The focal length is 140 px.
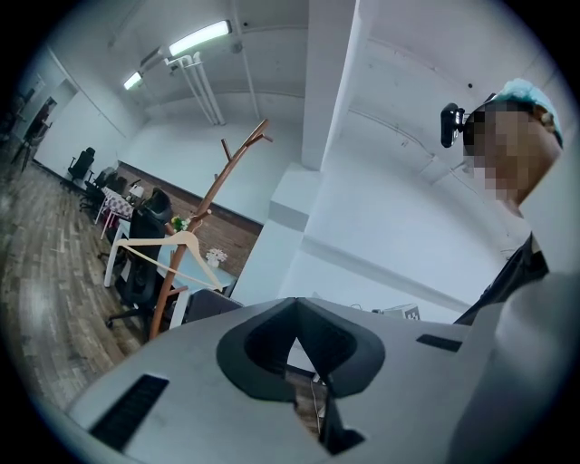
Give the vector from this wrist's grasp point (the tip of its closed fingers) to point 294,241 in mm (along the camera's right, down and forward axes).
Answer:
(12, 43, 1224)

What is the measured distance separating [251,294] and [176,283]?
0.683 metres

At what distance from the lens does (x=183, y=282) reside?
0.702 m

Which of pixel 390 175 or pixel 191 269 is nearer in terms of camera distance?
pixel 191 269

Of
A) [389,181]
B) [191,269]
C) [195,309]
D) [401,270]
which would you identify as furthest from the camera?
[389,181]

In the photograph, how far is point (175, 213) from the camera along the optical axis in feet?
5.337

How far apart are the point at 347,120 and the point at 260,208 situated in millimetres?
1675

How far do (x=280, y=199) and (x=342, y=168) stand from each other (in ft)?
3.174

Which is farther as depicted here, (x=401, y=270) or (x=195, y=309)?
(x=401, y=270)

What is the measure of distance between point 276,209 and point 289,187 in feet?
0.849

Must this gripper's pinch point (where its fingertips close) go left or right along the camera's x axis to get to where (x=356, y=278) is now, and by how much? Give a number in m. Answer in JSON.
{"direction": "right", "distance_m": 0.672}

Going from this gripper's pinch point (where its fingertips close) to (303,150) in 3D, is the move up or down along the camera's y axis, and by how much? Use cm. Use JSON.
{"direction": "up", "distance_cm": 82.6}

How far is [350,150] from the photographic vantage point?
168.1 cm

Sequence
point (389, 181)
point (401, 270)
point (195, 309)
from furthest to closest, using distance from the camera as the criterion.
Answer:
point (389, 181)
point (401, 270)
point (195, 309)

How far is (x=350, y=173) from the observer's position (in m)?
1.582

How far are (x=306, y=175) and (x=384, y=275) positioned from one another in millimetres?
1382

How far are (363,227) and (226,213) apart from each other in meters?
1.634

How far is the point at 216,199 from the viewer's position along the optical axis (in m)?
1.555

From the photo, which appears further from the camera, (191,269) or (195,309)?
(191,269)

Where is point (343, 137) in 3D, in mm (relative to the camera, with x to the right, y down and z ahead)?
(766, -1423, 1752)

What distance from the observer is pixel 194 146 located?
1814mm

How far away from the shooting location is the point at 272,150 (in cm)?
171.5

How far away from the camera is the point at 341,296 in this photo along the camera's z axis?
1.285 m

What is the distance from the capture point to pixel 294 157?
1678mm

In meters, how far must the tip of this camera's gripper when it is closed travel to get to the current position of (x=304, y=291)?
1.330

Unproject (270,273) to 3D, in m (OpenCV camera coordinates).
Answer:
(-0.203, 0.394, 1.258)

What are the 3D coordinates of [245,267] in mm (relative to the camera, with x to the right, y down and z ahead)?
(-455, 352, 1270)
